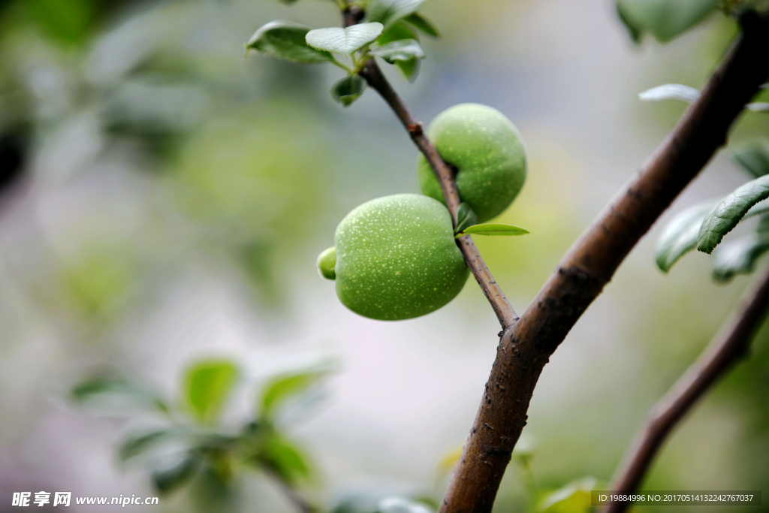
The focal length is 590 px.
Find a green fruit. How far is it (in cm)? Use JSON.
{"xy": [396, 258], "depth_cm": 16.8}
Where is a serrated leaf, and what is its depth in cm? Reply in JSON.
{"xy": [287, 42], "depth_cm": 17.9}
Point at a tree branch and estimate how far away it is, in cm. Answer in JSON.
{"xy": [447, 192], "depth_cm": 17.5}
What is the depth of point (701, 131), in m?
0.136
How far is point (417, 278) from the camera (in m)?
0.166
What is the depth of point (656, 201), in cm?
14.0
